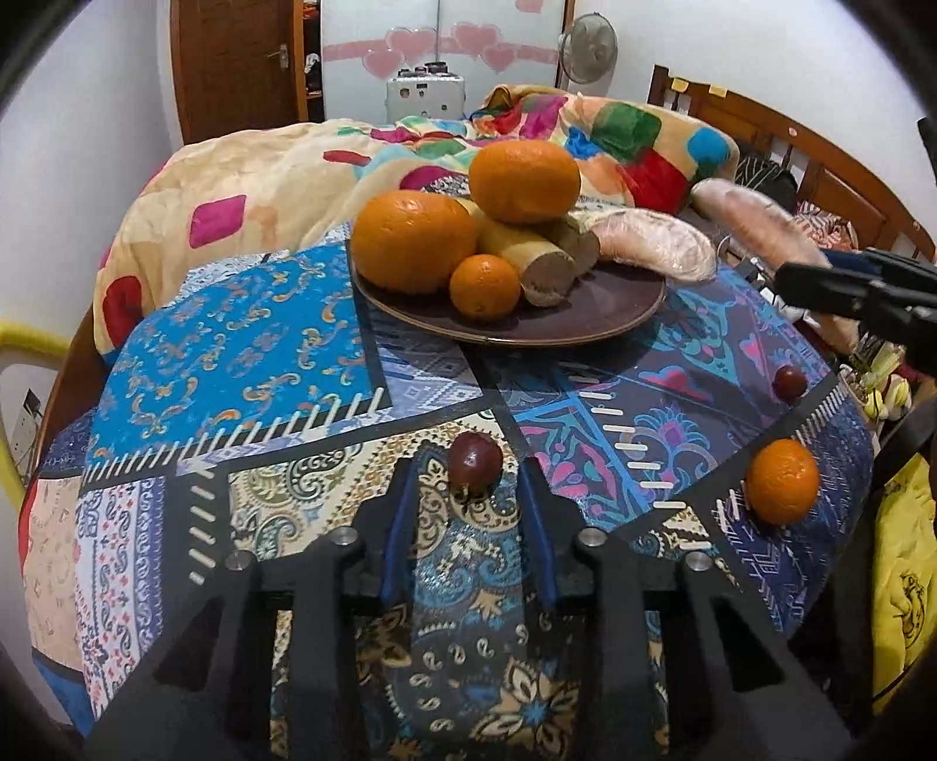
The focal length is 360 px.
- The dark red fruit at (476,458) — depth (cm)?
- 12.0 cm
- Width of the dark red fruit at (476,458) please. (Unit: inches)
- 0.7 in
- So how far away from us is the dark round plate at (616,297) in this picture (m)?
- 0.195 m
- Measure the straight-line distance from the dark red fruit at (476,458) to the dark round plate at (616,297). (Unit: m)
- 0.134 m
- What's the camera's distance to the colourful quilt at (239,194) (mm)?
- 392 mm
